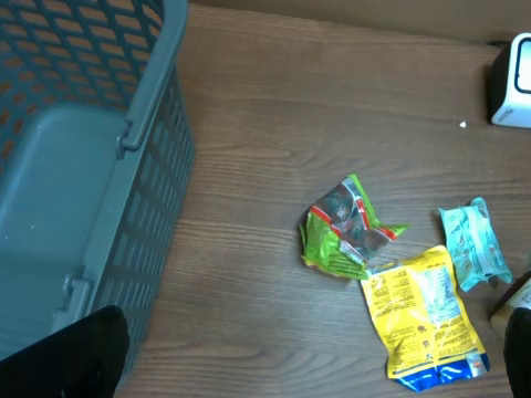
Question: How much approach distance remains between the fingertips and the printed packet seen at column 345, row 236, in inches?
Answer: Approximately 13.1 in.

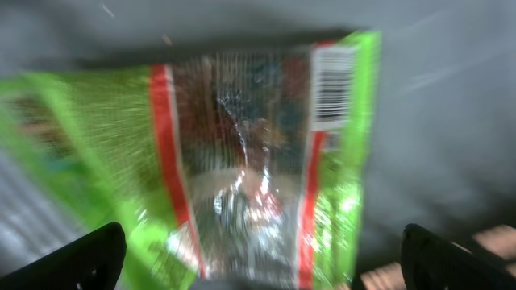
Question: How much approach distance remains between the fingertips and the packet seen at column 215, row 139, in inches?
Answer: Approximately 2.2 in.

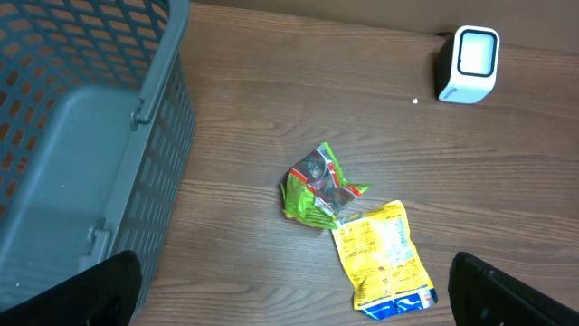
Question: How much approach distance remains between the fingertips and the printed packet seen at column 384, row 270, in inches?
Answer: Approximately 11.1 in.

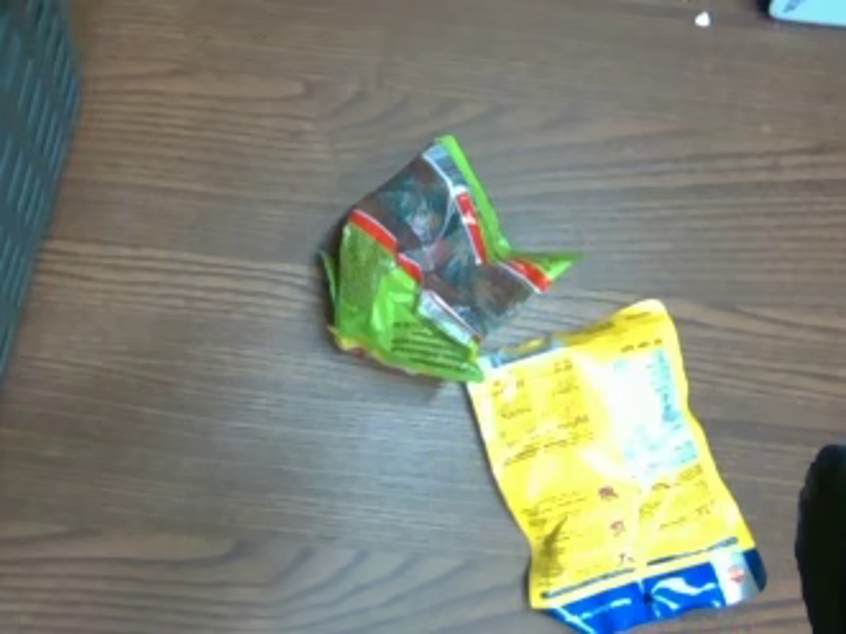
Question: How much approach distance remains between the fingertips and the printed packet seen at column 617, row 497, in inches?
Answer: Approximately 11.1 in.

